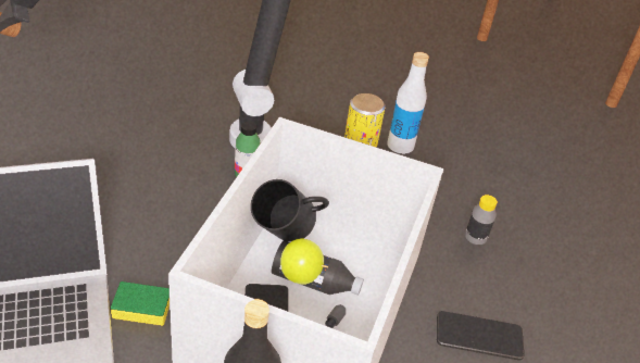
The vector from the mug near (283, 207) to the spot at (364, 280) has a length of 0.2 m.
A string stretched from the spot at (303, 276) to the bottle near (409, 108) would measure 0.5 m.
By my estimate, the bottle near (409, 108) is 1.5 m from the camera.
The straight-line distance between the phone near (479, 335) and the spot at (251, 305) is 0.5 m.
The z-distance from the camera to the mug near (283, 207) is 1.4 m.
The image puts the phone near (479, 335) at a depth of 1.3 m.
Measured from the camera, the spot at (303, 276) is 1.2 m away.
